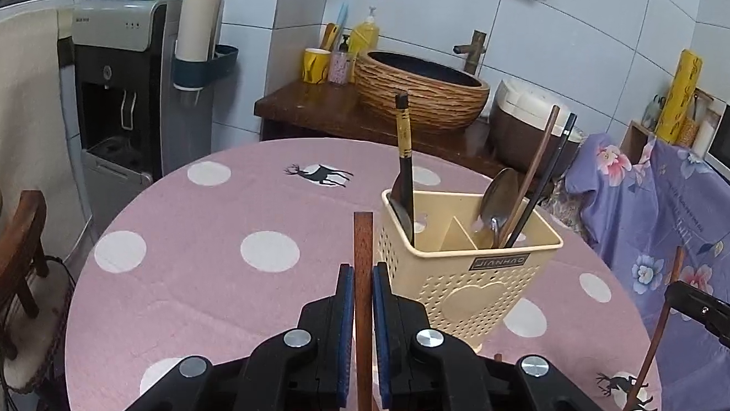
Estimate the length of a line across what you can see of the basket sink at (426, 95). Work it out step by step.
True size ≈ 34.1 cm
Endpoints: (353, 75), (480, 110)
Size in pixels = √((480 - 353)² + (110 - 75)²) = 132 px
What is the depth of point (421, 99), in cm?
76.7
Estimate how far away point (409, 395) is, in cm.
6.4
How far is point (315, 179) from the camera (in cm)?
54.2
